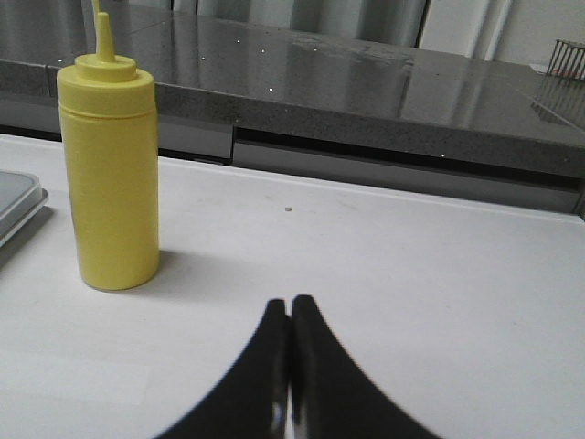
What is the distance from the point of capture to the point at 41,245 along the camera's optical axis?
0.394 metres

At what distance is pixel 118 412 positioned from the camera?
26.8cm

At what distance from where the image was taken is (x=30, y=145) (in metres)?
0.558

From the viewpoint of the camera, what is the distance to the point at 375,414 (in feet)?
0.216

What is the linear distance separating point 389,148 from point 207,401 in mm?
511

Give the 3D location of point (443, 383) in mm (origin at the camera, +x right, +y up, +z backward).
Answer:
(109, -123, -320)

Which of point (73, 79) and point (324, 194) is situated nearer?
point (73, 79)

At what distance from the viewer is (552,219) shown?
576 millimetres

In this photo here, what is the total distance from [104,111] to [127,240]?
100 millimetres

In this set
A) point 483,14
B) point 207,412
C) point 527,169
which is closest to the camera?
point 207,412

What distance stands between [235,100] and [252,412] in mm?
500

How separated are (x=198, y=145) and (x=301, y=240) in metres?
0.214

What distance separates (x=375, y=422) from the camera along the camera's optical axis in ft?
0.208

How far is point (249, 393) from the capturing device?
7.2 cm

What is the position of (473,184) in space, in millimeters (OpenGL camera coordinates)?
(240, 32, -589)

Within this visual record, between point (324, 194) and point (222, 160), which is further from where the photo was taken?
point (222, 160)

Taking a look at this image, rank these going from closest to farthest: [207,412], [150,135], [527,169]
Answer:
[207,412], [150,135], [527,169]

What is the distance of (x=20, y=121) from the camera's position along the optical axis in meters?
0.577

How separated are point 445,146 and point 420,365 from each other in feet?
0.999

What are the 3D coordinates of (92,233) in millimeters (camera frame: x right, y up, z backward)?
(-142, -18, -327)

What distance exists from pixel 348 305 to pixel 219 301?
0.108 meters

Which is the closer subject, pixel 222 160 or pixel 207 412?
pixel 207 412

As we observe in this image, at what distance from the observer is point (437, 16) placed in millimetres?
1045
